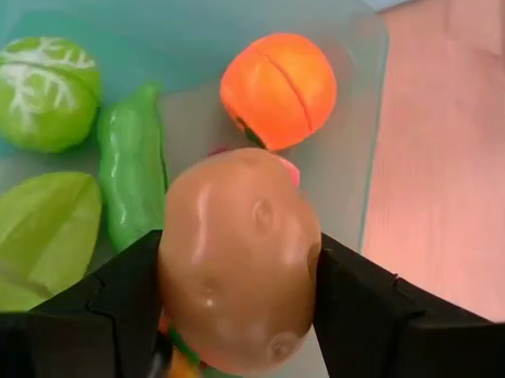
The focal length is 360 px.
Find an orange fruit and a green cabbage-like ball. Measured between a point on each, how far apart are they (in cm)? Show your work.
Orange fruit: pixel (279, 87), depth ≈ 15.2 cm
Green cabbage-like ball: pixel (37, 92), depth ≈ 13.6 cm
Offset across the image ≈ 9.7 cm
Depth offset = 15.2 - 13.6 = 1.6 cm
Total distance = sqrt(offset across the image^2 + depth offset^2) = sqrt(9.7^2 + 1.6^2) = 9.8 cm
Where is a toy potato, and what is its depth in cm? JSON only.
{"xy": [239, 257], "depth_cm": 7.7}
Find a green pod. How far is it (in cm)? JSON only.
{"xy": [131, 163], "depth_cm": 14.5}
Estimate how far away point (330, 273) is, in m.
0.08
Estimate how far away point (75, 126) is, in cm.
14.7
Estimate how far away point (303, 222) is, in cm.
8.2
